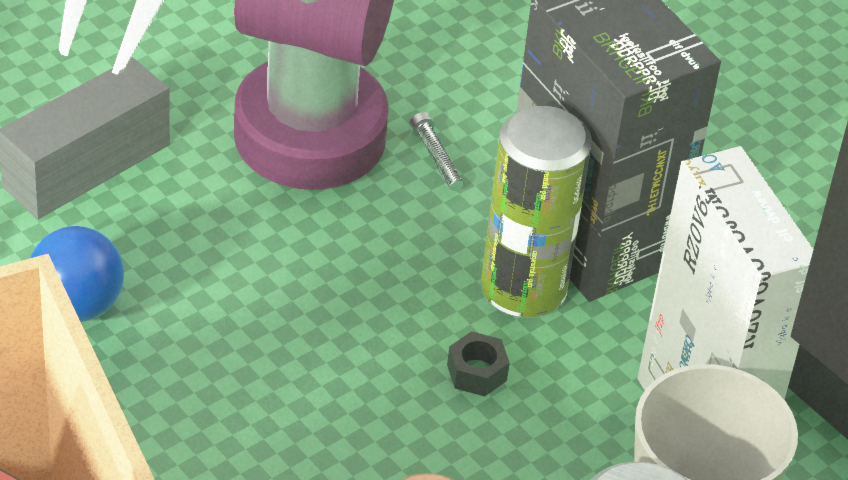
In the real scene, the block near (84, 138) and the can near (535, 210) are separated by 0.9 feet, point to point.
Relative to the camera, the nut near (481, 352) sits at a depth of 4.9 feet.
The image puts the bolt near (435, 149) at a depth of 5.2 feet.
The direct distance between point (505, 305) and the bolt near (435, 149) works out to 0.5 feet.
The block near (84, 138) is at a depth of 5.0 feet.
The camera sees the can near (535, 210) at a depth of 4.7 feet.
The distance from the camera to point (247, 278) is 5.0 feet.
